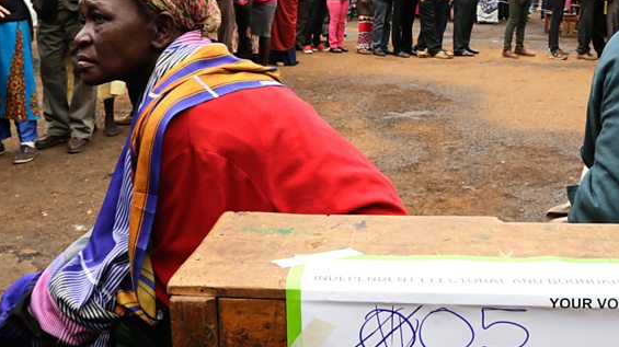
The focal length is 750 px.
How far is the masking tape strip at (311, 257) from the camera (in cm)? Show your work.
Edges: (275, 265), (356, 250)
Physical size ≈ 12.8 cm
Size in the image = √((356 − 275)² + (265 − 250)²) = 82 px
Depth = focal length × physical size / size in the image = 750 × 12.8 / 82 = 117.1 cm
